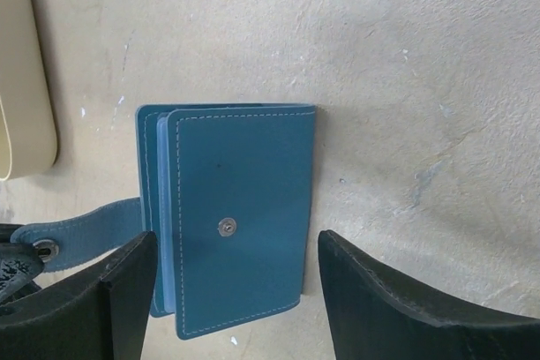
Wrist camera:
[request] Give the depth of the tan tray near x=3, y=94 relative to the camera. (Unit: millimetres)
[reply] 295 millimetres
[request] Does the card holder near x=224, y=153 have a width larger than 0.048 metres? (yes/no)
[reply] yes
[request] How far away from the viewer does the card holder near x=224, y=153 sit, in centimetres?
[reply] 16.0 centimetres
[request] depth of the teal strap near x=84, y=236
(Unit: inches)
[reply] 5.8 inches
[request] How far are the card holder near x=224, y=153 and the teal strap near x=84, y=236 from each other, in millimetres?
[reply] 64 millimetres
